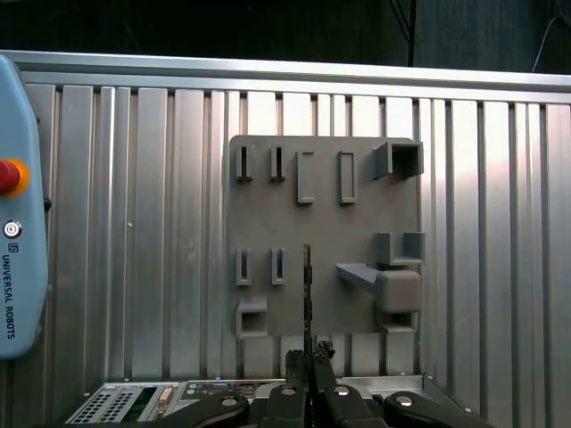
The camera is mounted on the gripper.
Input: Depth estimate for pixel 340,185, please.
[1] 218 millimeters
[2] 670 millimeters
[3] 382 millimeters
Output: 3
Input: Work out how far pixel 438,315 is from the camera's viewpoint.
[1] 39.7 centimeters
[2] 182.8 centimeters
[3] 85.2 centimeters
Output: 1
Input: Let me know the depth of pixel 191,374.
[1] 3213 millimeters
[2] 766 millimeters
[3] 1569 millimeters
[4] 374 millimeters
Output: 4
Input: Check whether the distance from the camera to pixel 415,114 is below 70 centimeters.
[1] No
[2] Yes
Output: 2
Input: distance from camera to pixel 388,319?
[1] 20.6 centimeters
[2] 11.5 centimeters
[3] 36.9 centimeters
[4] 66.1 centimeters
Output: 3
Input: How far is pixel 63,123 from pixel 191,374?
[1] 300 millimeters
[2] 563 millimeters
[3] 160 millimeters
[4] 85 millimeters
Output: 1
